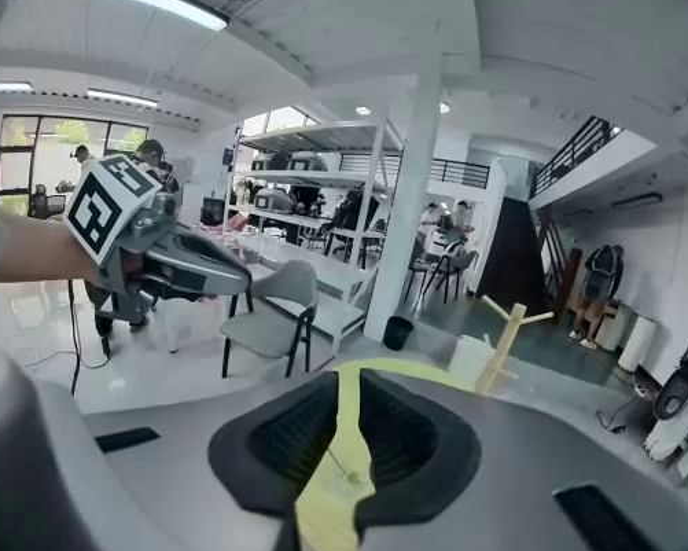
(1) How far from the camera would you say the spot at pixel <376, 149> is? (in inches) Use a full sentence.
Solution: The estimated depth of the spot at pixel <376, 149> from the camera is 51.3 inches.
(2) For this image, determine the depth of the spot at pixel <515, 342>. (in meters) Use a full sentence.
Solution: In camera coordinates, the spot at pixel <515, 342> has a depth of 1.770 meters.
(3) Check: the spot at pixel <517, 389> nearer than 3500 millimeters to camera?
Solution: yes
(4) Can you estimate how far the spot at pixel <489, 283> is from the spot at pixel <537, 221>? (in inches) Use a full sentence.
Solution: The spot at pixel <537, 221> and the spot at pixel <489, 283> sit about 114.6 inches from each other.
